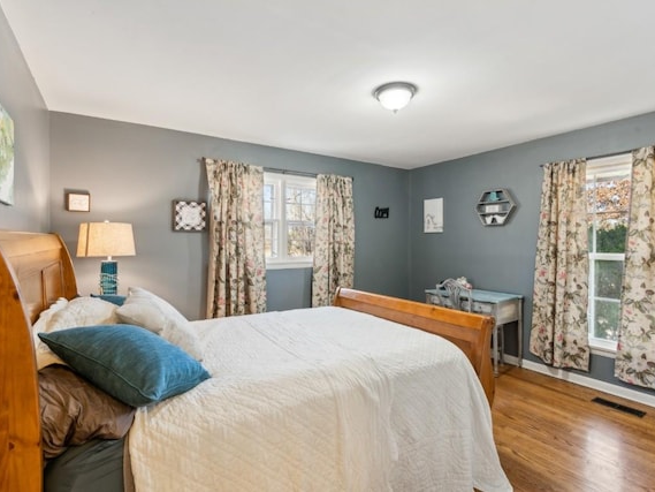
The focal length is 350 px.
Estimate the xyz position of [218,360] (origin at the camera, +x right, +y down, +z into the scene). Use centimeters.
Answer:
(-52, 54, 165)

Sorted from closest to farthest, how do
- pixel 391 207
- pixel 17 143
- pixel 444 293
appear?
pixel 17 143 → pixel 444 293 → pixel 391 207

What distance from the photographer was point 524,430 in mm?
2409

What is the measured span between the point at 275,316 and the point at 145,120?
6.96 feet

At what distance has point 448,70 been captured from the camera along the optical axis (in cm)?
217

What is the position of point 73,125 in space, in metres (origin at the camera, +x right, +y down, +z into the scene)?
(-2.13, -1.01, 2.96)

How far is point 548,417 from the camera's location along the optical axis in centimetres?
260

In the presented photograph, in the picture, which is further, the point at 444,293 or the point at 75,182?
the point at 444,293

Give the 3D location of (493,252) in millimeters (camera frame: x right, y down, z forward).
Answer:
(1907, 79, 3973)

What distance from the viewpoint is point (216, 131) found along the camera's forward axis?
3409 millimetres

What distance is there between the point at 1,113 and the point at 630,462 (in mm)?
3802

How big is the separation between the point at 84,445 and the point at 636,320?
3706mm

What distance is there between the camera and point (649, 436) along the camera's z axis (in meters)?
2.35

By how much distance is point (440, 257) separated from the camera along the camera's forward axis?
15.1 feet

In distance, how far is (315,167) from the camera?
13.7 ft

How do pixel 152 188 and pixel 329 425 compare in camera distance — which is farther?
pixel 152 188

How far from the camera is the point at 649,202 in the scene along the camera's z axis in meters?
2.75

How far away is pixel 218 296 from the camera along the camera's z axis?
11.3 feet

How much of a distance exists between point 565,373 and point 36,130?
482 cm

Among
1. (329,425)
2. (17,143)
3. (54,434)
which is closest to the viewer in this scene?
(54,434)

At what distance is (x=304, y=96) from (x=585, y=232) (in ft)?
9.11

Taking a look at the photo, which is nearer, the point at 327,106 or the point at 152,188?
the point at 327,106

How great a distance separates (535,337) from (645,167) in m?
1.77
